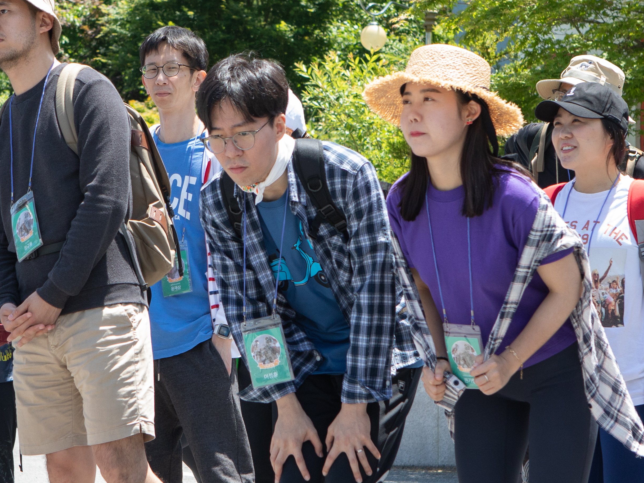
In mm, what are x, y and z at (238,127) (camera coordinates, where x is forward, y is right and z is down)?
(4792, -256, -346)

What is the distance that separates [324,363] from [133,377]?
68cm

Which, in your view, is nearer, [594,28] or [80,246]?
[80,246]

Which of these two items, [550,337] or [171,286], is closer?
[550,337]

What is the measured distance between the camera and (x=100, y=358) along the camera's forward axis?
202 inches

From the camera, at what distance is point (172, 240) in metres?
5.57

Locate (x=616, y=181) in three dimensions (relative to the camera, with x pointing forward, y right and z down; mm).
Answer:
(6227, 1148, -233)

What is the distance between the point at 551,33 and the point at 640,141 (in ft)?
10.6

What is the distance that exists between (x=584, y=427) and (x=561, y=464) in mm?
136

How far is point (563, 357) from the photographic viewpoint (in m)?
4.65

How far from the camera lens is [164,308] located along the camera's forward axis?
5.80 metres

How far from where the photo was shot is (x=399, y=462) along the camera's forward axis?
1394 cm

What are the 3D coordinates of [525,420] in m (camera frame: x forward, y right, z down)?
(4.74, 0.60, 0.53)

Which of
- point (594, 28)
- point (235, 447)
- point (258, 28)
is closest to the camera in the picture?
point (235, 447)

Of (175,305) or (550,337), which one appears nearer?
(550,337)

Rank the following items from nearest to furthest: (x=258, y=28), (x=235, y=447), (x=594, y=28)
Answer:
(x=235, y=447) < (x=594, y=28) < (x=258, y=28)

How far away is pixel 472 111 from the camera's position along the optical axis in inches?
187

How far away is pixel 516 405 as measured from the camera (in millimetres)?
4718

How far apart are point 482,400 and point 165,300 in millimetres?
1562

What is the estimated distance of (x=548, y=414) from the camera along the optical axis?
4.64m

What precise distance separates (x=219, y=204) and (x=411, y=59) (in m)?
0.76

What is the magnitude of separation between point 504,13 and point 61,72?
36.2 ft

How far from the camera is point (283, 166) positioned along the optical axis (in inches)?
195
